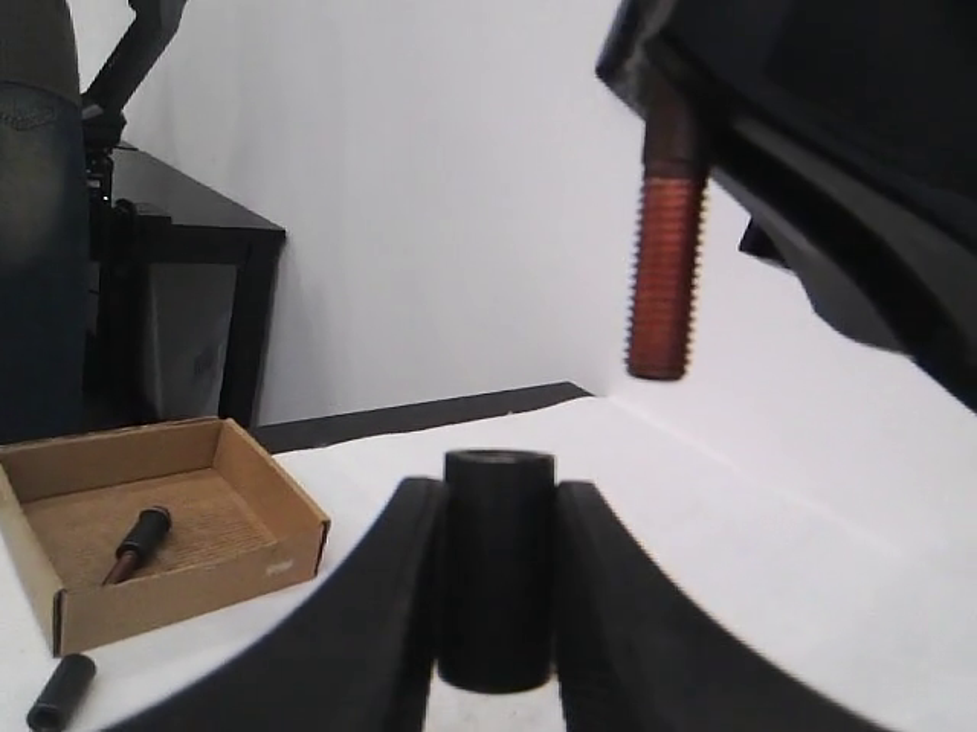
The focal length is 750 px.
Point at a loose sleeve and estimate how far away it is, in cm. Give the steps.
Location: (58, 688)
Edge pixels: (45, 685), (78, 704)
Span in pixels = √((78 - 45)² + (704 - 685)²) = 38 px
Physical span ≈ 1.7 cm
Distance from the camera = focal length × physical span / span in pixels = 750 × 1.7 / 38 = 33.6 cm
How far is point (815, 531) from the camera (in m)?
0.680
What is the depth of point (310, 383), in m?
1.416
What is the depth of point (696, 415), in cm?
82.4
